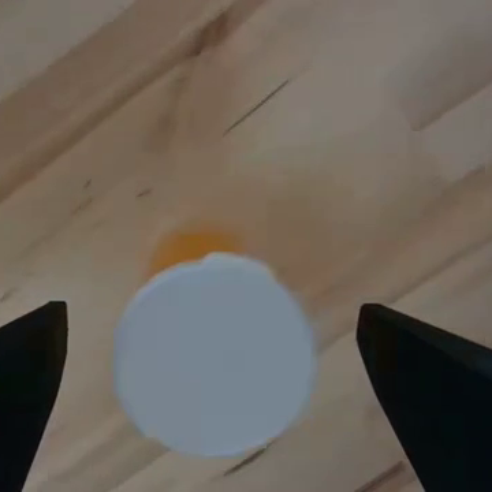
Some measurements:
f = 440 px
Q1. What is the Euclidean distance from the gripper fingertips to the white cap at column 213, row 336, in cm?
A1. It measures 1.7 centimeters.

